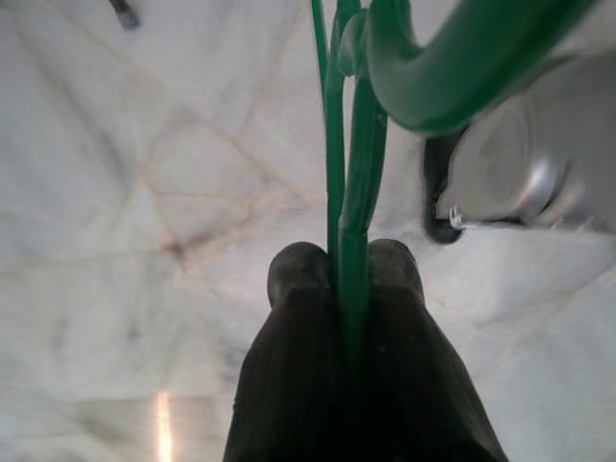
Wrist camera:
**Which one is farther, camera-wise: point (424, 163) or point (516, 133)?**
Point (424, 163).

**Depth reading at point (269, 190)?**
Roughly 57.2 cm.

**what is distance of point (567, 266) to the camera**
Roughly 53.9 cm.

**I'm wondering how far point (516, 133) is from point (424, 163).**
Roughly 28.9 cm.

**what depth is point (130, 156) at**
Roughly 59.7 cm.

